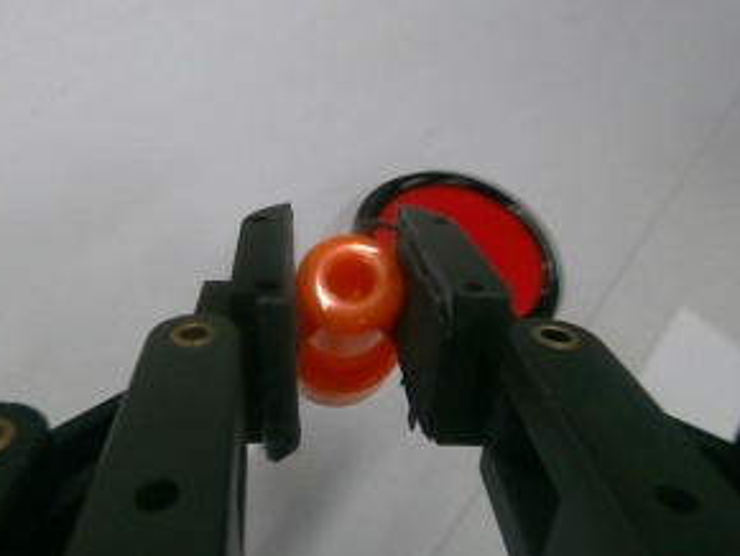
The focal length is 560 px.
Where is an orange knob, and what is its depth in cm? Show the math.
Location: (348, 281)
Endpoints: (349, 235), (349, 404)
Apparent span = 404 − 235 = 169 px
True span ≈ 3.3 cm
Depth = focal length × true span / apparent span = 560 × 3.3 / 169 = 10.9 cm
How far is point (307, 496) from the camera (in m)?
0.14
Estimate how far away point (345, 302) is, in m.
0.10
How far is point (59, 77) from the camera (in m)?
0.20
